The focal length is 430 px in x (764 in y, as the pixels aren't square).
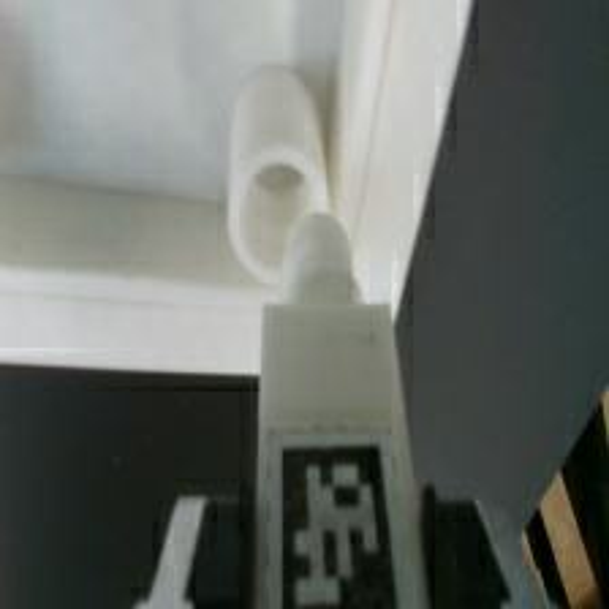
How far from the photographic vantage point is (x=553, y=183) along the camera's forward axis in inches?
7.13

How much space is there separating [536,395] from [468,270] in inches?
3.18

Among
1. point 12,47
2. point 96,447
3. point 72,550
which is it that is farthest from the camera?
point 72,550

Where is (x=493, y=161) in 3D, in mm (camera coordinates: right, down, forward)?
(74, -31, 173)

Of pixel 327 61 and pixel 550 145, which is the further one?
pixel 550 145

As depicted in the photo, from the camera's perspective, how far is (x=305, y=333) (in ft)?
0.27

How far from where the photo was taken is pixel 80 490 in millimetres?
242

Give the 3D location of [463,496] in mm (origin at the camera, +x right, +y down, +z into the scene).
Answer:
(102, 73, 285)

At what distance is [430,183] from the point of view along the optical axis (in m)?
0.17

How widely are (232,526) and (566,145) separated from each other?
0.538 ft

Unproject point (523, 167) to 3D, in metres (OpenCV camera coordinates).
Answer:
(0.088, -0.030, 0.176)

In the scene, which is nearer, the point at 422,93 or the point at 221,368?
the point at 422,93

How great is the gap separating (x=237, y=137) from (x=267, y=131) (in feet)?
0.04

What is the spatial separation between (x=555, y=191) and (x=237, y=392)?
0.15 meters

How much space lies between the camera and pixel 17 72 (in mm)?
139

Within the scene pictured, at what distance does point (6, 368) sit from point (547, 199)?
0.802 feet

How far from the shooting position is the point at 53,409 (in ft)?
0.69

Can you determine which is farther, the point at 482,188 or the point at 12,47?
the point at 482,188

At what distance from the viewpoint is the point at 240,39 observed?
0.14 meters

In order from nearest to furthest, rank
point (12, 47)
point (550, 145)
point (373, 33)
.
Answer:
point (373, 33)
point (12, 47)
point (550, 145)

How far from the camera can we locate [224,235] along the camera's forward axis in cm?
16.0

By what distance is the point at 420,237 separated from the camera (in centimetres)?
18.7

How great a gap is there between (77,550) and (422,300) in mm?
227
